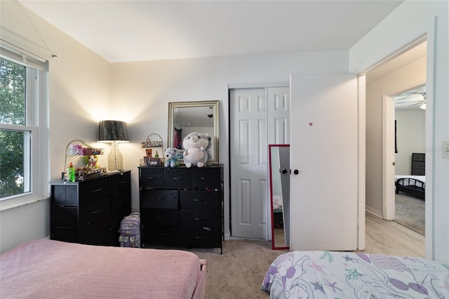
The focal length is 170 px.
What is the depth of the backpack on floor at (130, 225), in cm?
211.1
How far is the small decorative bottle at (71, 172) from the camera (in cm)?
167.9
